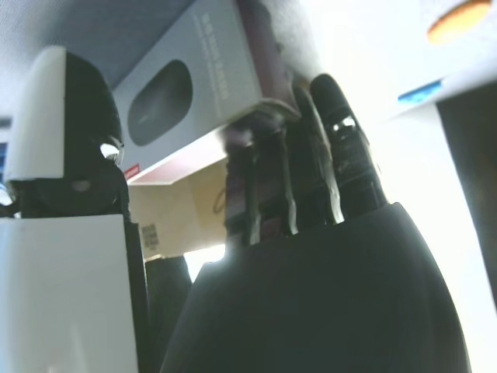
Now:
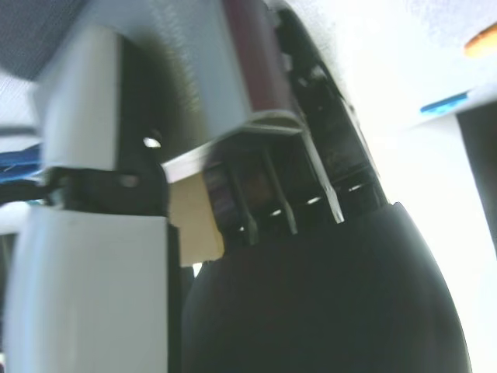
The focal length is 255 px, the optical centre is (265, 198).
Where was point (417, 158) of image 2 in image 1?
[400, 147]
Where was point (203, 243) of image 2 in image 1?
[190, 232]
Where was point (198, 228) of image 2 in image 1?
[185, 218]
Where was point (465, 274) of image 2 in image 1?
[449, 258]
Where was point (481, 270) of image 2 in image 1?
[464, 253]
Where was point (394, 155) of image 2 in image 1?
[377, 145]
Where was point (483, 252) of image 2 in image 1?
[465, 236]
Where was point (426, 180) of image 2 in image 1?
[409, 169]
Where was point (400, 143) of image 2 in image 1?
[383, 133]
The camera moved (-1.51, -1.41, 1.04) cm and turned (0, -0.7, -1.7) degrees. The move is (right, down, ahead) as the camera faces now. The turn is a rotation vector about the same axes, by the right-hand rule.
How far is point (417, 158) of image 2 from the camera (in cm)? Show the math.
Match in image 1: (400, 147)
Lens distortion: small
Without the rotation = (400, 147) rotated by (0, 0.7, 1.7) degrees = (405, 151)
Parallax in x = 405 - 417 = -12 px
Pixels from centre = 405 - 265 = 140 px
Depth = (focal length * move right - pixels from centre * move ahead) / parallax = (255 * (-1.51) - 140 * 1.04) / (-12) = (-385.05 - 145.6) / (-12) = -530.65 / (-12) = 44.2 cm
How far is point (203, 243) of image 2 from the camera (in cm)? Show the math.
Match in image 1: (190, 232)
Lens distortion: small
Without the rotation = (190, 232) rotated by (0, 0.7, 1.7) degrees = (192, 230)
Parallax in y = 230 - 243 = -13 px
Pixels from centre = 230 - 198 = 32 px
Depth = (focal length * move down - pixels from centre * move ahead) / parallax = (255 * (-1.41) - 32 * 1.04) / (-13) = (-359.55 - 33.28) / (-13) = -392.83 / (-13) = 30.2 cm
